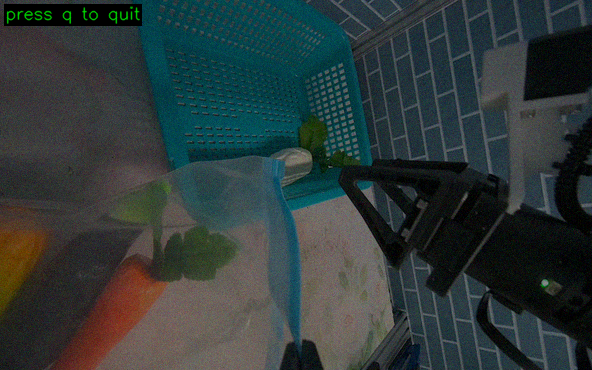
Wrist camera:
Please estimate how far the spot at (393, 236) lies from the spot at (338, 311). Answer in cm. 39.6 centimetres
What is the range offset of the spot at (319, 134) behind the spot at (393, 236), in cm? 30.1 centimetres
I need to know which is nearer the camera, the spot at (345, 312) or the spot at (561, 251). the spot at (561, 251)
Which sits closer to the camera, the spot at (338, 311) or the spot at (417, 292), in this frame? the spot at (338, 311)
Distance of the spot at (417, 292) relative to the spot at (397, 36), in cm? 65.8 centimetres
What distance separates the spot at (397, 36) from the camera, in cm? 68.9 centimetres
